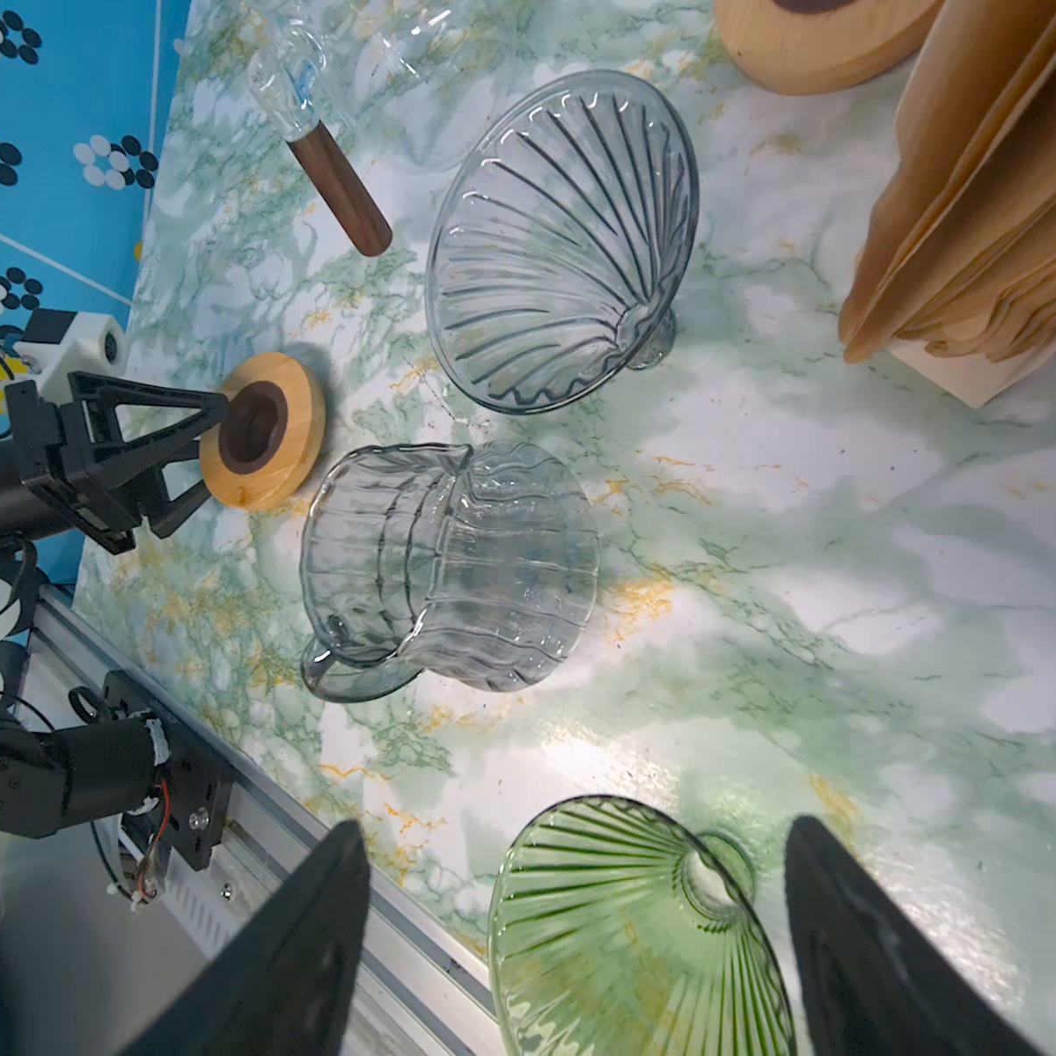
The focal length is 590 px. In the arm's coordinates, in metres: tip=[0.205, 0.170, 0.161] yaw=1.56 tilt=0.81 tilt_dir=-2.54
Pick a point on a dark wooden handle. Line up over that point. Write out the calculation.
Dark wooden handle: at (329, 170)
Going straight down, the gripper lands at: (778, 716)
Gap right in the picture ≈ -0.188 m
Gap up in the picture ≈ 0.242 m
Picture right, in the arm's axes = (cos(yaw), sin(yaw)) = (cos(1.56), sin(1.56)) = (0.011, 1.000)
Picture up, in the arm's axes = (-sin(yaw), cos(yaw)) = (-1.000, 0.011)
Move = gap right * picture right + gap up * picture up = -0.188 * (0.011, 1.000) + 0.242 * (-1.000, 0.011) = (-0.244, -0.185) m
Goal = tip + move = (0.205, 0.170) + (-0.244, -0.185) = (-0.039, -0.015) m
Length of the move = sqrt((-0.244)^2 + (-0.185)^2) = 0.306 m
Lined up before moving (within 0.02 m)? 0.306 >= 0.02, so no
